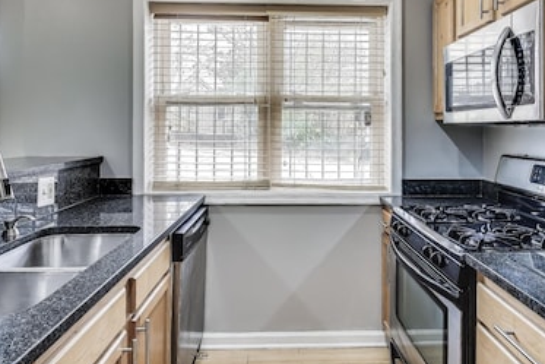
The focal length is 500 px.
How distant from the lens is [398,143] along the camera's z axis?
294cm

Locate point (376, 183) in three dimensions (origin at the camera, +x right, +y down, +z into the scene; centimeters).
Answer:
(64, 1, 302)

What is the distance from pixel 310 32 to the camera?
116 inches

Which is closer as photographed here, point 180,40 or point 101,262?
point 101,262

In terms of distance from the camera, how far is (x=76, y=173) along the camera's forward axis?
2664 millimetres

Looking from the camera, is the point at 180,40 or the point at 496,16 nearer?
the point at 496,16

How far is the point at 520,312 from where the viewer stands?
4.18ft

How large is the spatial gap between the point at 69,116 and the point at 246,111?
1.02m

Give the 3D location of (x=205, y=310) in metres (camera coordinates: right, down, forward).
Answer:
(-0.39, 0.75, 2.99)

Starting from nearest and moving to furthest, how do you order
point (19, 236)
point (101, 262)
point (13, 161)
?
point (101, 262), point (19, 236), point (13, 161)

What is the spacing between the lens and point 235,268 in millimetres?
2998

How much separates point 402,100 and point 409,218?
96 centimetres

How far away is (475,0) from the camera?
2252 mm

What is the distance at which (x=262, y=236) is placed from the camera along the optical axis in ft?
9.80

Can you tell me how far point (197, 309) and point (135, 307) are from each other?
3.49ft

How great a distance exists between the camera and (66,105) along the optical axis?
2.93 metres

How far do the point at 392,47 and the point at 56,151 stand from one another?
2.07 m

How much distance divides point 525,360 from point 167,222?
1425mm

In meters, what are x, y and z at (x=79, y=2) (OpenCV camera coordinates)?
(-1.11, -1.04, 2.89)

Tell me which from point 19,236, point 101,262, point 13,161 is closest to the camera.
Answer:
point 101,262

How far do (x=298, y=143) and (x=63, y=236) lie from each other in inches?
57.6

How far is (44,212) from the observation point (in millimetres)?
2273

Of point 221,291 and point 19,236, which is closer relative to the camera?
point 19,236
